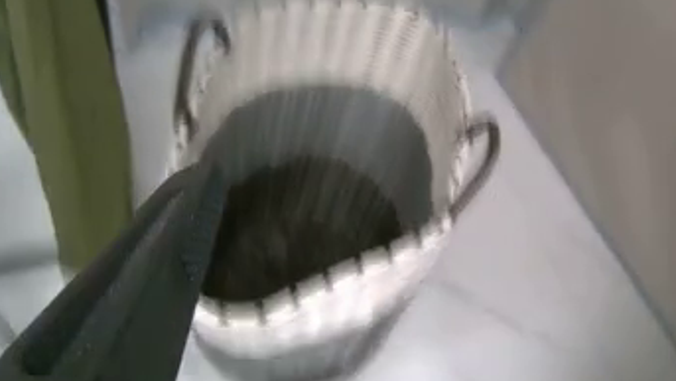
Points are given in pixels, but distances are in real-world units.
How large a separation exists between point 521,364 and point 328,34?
657 mm

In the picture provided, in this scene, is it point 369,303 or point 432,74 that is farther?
point 432,74

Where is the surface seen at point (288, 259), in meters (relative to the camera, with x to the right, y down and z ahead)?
(-0.081, 0.119, 1.133)

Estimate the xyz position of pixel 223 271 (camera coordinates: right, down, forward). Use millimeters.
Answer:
(-180, 130, 1064)

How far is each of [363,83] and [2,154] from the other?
65.3cm

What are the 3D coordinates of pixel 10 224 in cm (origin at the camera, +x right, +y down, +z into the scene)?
(-52.2, 5.4, 109.6)

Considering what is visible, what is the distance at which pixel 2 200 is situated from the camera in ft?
3.684

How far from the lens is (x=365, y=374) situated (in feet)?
3.427

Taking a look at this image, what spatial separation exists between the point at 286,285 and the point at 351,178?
213 millimetres

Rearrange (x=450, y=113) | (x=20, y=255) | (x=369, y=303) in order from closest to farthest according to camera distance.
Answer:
(x=369, y=303), (x=450, y=113), (x=20, y=255)

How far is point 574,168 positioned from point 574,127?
0.093 metres

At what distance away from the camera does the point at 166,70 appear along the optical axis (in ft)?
4.488

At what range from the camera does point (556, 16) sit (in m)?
1.386

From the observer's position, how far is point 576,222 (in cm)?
133.9

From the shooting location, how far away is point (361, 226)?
113.7 centimetres

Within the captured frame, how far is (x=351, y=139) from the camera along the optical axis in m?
1.073

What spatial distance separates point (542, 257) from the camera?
49.52 inches

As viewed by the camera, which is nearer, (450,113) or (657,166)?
(450,113)

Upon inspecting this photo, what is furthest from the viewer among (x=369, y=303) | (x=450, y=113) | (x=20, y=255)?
(x=20, y=255)

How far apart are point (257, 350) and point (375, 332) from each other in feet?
0.729

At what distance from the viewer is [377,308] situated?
2.451ft

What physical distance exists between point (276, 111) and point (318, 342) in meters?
0.380

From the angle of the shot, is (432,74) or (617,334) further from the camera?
(617,334)
